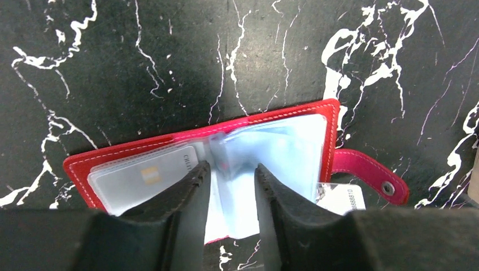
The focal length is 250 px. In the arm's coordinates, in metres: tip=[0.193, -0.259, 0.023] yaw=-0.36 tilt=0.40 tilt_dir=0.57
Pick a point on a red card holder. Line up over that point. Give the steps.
Red card holder: pixel (305, 116)
Going straight down, the gripper lands at: (231, 166)
Error right in the picture ≈ 0.046 m
Error up in the picture ≈ 0.028 m
Picture right, in the arm's axes = (cos(yaw), sin(yaw)) = (cos(-0.36), sin(-0.36)) = (0.936, -0.352)
Picture up, in the arm's axes = (-sin(yaw), cos(yaw)) = (0.352, 0.936)
Move = error right × picture right + error up × picture up = 0.046 × (0.936, -0.352) + 0.028 × (0.352, 0.936) = (0.053, 0.010) m
New position = tip + move = (0.193, -0.259) + (0.053, 0.010) = (0.246, -0.249) m
Length of the move = √(0.053² + 0.010²) = 0.054 m
Lined up to begin with (within 0.02 m)? 0.054 ≥ 0.02, so no
